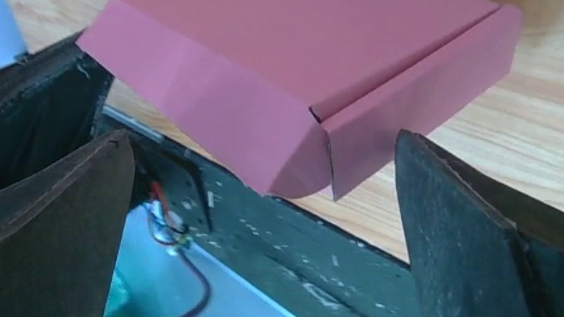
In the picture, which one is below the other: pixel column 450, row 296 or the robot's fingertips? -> Pixel column 450, row 296 appears below the robot's fingertips in the picture.
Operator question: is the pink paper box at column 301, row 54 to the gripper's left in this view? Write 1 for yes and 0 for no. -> 0
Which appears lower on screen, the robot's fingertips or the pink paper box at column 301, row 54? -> In the image, the robot's fingertips appear lower than the pink paper box at column 301, row 54.
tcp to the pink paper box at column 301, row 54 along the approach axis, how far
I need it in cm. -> 2.6 cm along the approach axis.
